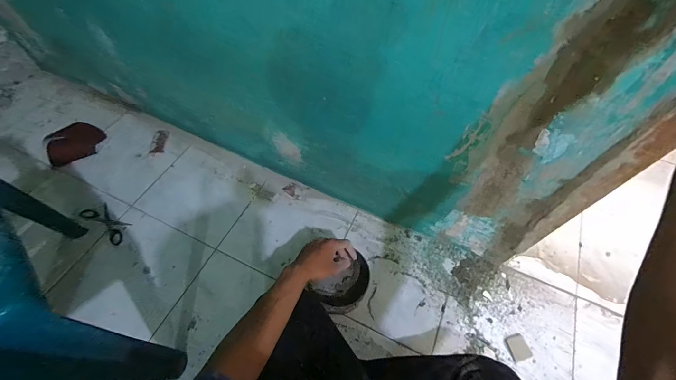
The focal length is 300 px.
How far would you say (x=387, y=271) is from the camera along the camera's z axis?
2.603 feet

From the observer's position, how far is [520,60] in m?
0.40

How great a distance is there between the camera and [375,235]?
33.35 inches

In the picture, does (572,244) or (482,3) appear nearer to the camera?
(482,3)

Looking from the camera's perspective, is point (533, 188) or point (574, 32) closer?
point (574, 32)

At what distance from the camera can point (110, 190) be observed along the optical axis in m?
0.90

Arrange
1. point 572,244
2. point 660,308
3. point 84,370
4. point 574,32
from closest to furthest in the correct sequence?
point 660,308
point 574,32
point 84,370
point 572,244

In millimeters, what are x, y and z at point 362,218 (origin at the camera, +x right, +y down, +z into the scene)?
(72, 81, 874)

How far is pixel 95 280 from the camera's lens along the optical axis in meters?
0.76

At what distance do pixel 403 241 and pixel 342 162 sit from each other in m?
0.28

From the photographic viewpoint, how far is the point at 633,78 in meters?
0.36

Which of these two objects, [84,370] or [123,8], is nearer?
[84,370]

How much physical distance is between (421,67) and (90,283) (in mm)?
911

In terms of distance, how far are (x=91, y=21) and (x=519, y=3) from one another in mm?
981

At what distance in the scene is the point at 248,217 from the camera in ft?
2.85

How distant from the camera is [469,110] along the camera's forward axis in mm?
496

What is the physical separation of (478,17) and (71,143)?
115.6 centimetres

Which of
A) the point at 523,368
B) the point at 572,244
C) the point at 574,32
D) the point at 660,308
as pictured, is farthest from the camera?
the point at 572,244

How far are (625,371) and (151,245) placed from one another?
92.2 cm

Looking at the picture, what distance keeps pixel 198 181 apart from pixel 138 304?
1.186 ft

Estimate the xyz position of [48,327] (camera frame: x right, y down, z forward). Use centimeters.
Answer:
(-41.0, 19.5, 42.9)

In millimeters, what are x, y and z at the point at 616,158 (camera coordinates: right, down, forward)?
(410, -46, 446)

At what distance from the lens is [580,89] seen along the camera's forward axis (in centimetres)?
39.6
